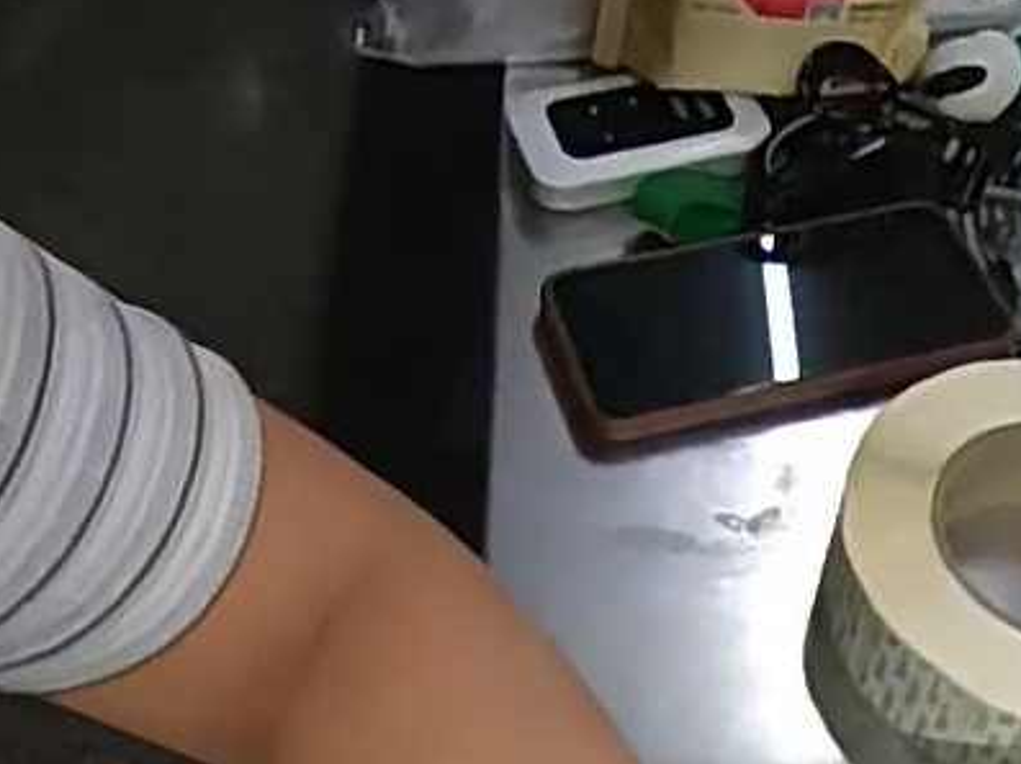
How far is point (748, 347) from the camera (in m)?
0.521
